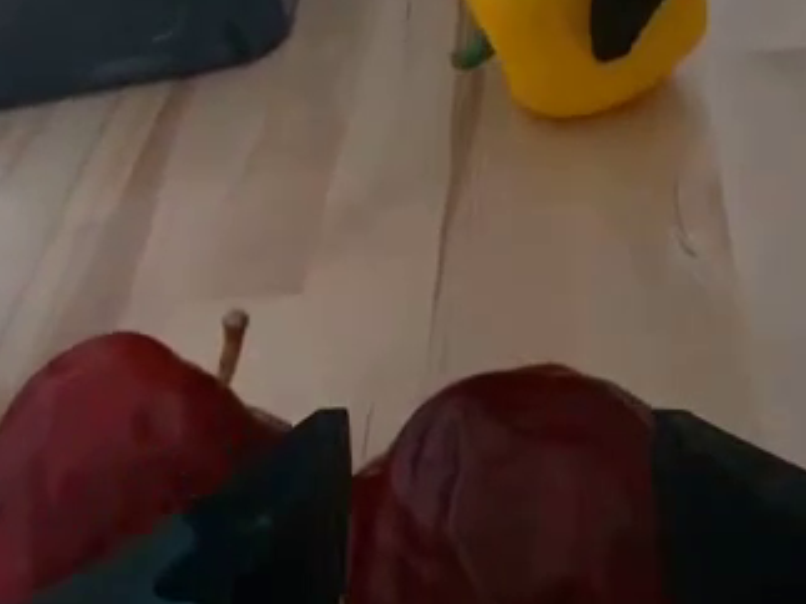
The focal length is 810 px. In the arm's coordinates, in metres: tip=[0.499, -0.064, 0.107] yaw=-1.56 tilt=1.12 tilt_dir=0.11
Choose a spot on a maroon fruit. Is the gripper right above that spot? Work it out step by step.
Maroon fruit: at (522, 555)
Where the gripper would land: (535, 550)
Error right in the image ~ -0.003 m
Error up in the image ~ 0.000 m
Image right, in the arm's axes = (cos(yaw), sin(yaw)) = (cos(-1.56), sin(-1.56)) = (0.011, -1.000)
Image up, in the arm's axes = (-sin(yaw), cos(yaw)) = (1.000, 0.011)
Move = error right * image right + error up * image up = -0.003 * (0.011, -1.000) + 0.000 * (1.000, 0.011) = (0.000, 0.003) m
Target = tip + move = (0.499, -0.064) + (0.000, 0.003) = (0.499, -0.061) m
Distance to move = sqrt(0.000**2 + 0.003**2) = 0.003 m
Lined up (within 0.02 m)? 0.003 < 0.02, so yes
